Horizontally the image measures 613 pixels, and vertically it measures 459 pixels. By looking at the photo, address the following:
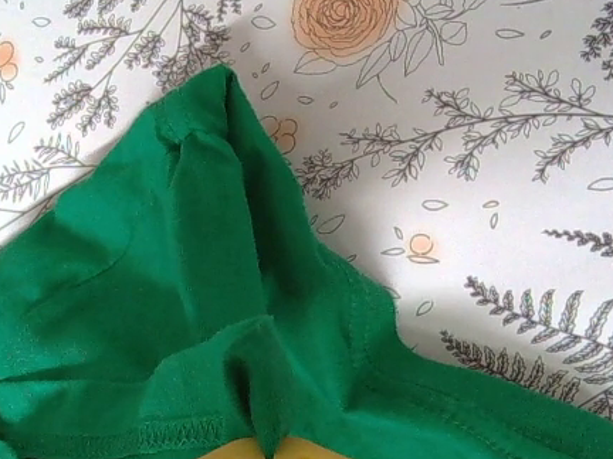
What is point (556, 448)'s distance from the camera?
16.1 centimetres

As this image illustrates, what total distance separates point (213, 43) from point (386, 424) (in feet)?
0.51

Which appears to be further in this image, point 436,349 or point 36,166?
point 36,166

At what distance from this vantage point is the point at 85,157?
0.23 meters

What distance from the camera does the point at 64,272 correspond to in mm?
208

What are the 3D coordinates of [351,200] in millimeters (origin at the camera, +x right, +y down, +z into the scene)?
(16, -10, 201)

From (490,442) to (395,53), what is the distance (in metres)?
0.13

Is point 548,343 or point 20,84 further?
point 20,84

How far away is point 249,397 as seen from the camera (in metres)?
0.10

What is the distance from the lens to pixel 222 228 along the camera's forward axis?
0.18m

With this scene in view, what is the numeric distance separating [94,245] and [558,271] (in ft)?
0.55

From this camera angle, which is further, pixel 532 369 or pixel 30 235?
pixel 30 235

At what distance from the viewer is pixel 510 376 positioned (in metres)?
0.18

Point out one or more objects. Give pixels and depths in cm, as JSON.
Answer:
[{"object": "t-shirt", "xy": [158, 299], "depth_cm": 20.1}]

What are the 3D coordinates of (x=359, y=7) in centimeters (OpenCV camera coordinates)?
(1.9, -8.2, 21.0)

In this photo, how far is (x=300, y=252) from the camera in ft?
0.61

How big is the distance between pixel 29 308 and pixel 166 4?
0.14m

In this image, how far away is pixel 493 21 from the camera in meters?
0.20
